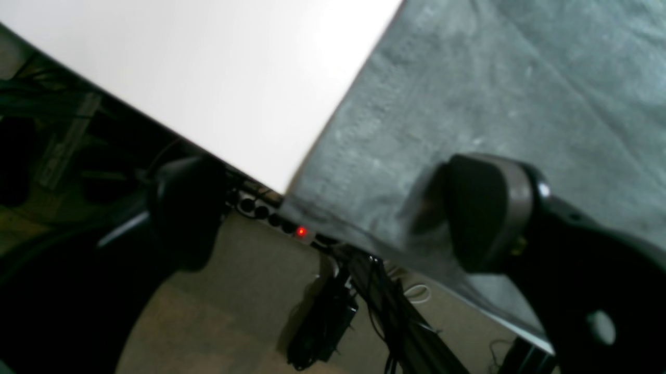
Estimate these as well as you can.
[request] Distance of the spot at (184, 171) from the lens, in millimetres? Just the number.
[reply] 72
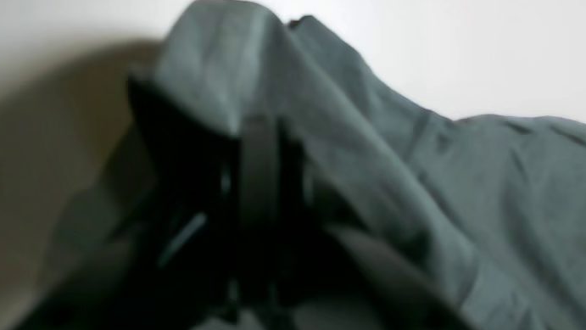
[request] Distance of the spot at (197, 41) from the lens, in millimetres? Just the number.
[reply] 150
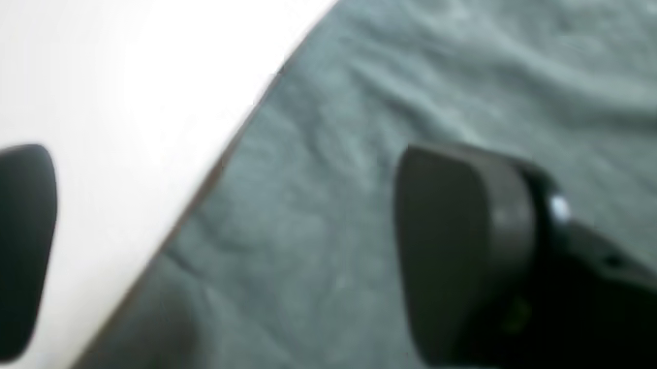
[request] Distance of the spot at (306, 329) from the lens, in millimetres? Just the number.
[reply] 178
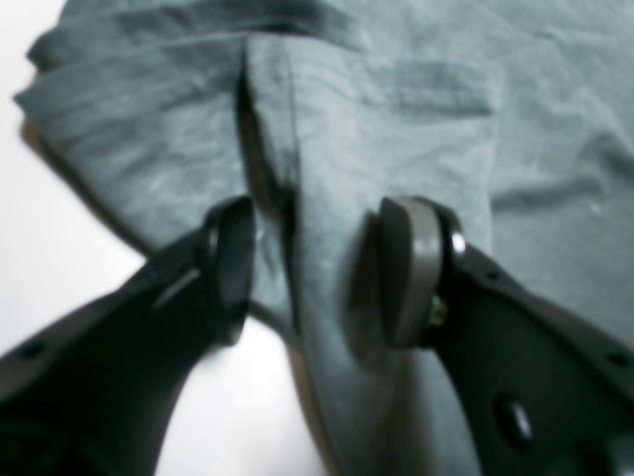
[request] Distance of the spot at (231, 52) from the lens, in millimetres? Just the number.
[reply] 108
